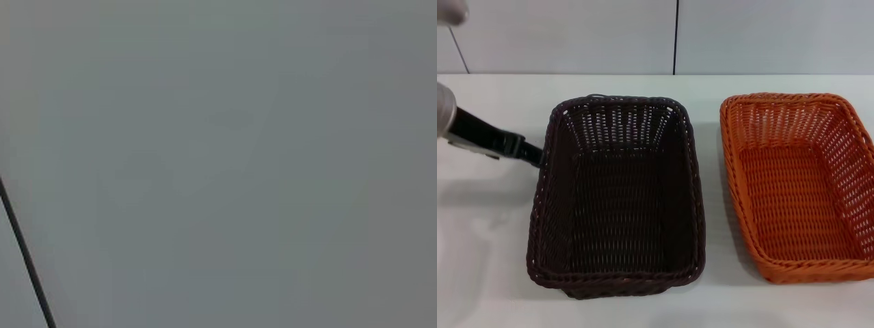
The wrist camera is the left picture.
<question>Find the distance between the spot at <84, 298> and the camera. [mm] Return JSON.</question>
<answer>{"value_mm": 409}</answer>
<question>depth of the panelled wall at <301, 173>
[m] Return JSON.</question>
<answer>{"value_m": 0.458}</answer>
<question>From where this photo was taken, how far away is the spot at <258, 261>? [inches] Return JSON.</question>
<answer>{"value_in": 17.2}</answer>
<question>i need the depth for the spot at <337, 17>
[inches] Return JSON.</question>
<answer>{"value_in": 19.4}</answer>
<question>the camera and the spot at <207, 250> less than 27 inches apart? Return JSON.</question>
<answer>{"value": true}</answer>
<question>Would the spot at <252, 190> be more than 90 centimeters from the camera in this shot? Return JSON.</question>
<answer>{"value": false}</answer>
